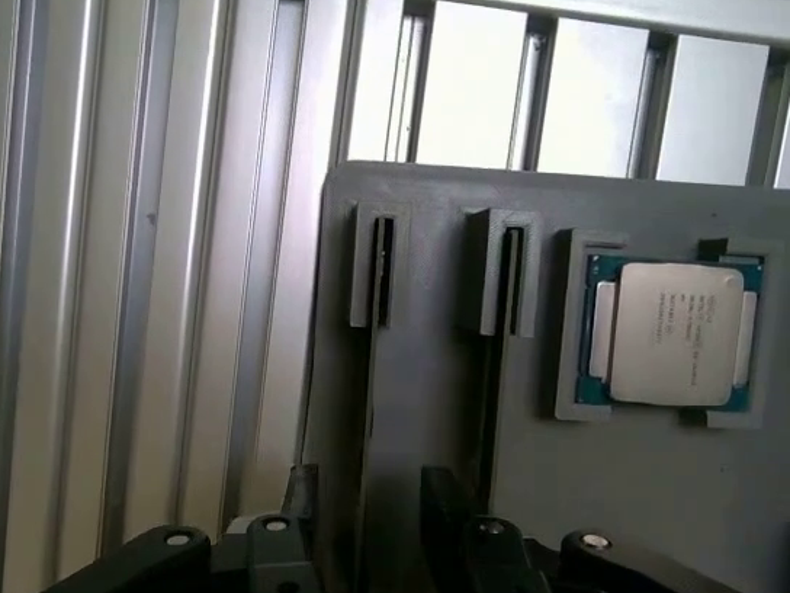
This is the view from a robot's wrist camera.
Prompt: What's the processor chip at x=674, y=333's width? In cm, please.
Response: 3.7cm

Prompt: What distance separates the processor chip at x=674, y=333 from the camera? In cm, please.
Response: 16.6cm

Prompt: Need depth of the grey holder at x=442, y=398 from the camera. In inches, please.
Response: 7.1in

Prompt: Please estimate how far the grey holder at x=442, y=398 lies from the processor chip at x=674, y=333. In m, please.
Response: 0.070m

